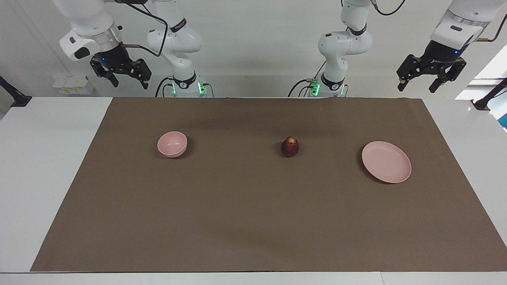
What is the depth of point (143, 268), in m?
0.778
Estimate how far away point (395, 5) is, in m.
1.496
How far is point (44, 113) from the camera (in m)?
1.158
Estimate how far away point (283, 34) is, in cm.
164.0
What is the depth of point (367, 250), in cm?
81.9
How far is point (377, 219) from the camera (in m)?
0.879
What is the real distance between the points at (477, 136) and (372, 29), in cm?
92.0
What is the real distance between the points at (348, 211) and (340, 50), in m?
0.723
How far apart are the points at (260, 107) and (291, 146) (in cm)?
31.9
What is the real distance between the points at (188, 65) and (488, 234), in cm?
141.6
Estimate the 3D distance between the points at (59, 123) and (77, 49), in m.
0.786
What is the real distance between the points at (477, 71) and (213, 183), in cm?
223.1
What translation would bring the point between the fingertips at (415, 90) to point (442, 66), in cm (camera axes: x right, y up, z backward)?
1.3, 4.1, 8.2
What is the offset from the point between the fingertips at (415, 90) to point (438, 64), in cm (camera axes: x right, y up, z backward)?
0.6, 4.8, 8.0
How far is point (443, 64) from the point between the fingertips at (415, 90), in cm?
9.4
